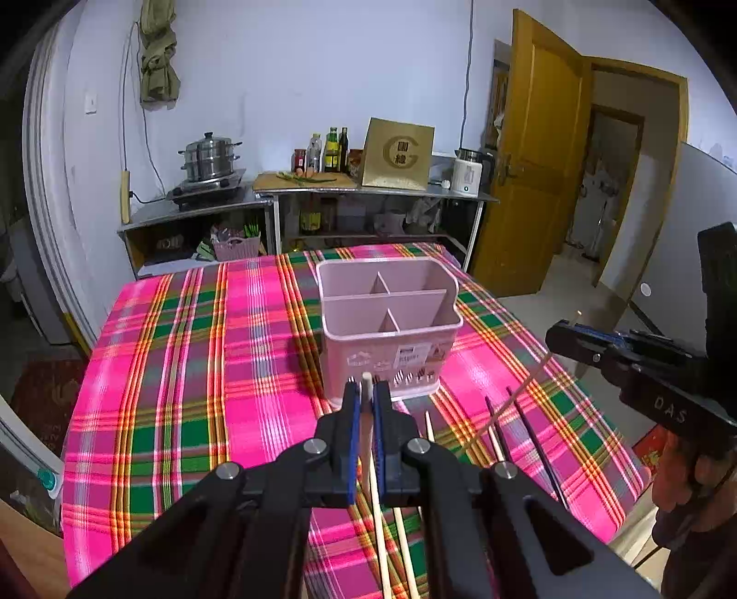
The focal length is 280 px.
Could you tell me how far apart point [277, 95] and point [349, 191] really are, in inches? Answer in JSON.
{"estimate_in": 29.4}
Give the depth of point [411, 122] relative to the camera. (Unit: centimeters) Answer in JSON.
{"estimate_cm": 134.2}
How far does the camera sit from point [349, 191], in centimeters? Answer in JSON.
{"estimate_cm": 108.4}
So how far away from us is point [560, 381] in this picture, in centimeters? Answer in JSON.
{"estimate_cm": 36.4}
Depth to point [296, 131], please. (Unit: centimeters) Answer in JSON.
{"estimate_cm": 124.4}
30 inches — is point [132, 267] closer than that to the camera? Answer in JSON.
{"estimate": false}
